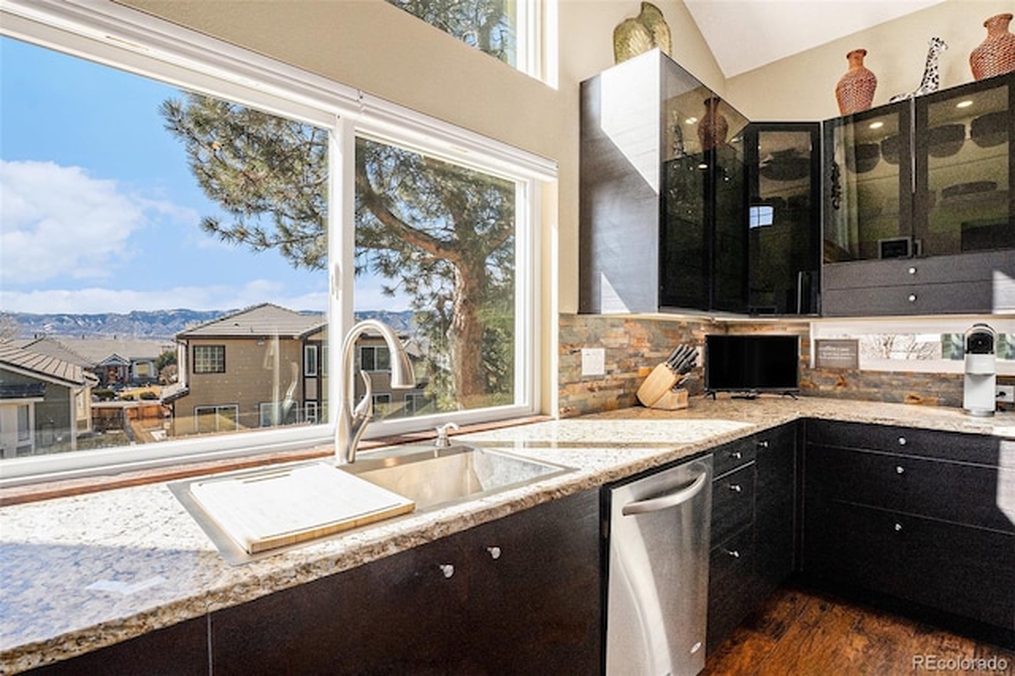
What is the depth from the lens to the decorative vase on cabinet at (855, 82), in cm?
274.8
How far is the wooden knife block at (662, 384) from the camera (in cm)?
253.5
